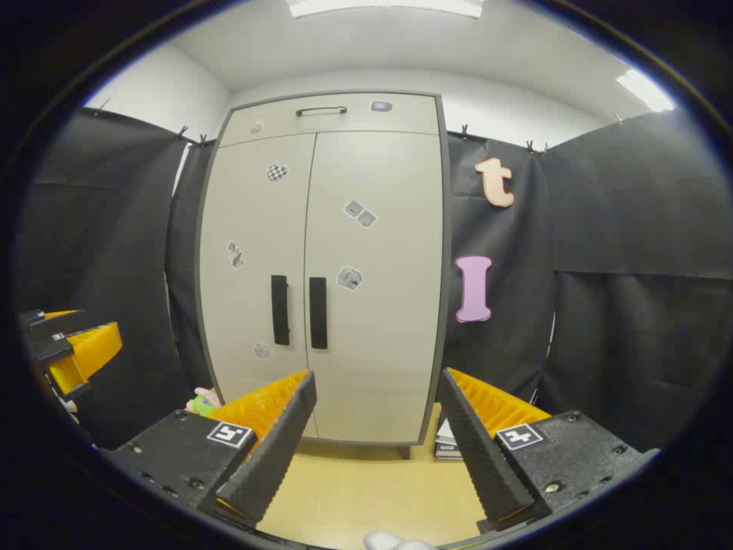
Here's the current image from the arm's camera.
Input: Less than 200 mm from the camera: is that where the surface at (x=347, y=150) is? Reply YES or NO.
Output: NO
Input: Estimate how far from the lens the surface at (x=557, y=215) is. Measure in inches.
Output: 36 in
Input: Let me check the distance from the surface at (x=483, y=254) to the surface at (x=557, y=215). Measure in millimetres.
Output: 492 mm
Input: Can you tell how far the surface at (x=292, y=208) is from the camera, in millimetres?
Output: 441 mm
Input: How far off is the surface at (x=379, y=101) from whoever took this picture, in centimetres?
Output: 43 cm
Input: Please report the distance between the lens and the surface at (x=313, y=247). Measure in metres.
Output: 0.44 m
